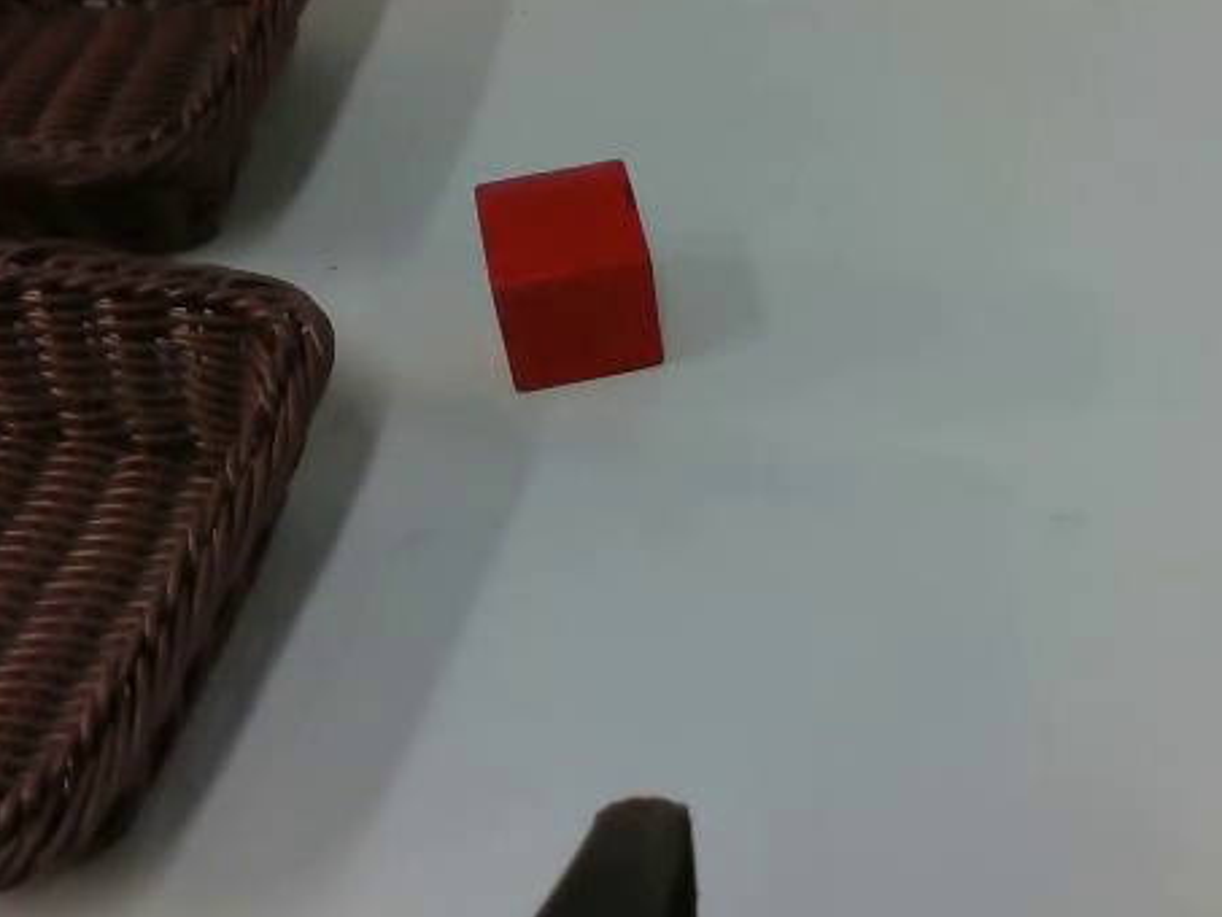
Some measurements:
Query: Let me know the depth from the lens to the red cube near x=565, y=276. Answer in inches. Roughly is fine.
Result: About 20 in.
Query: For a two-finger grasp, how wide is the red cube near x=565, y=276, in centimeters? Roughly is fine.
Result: About 5 cm.
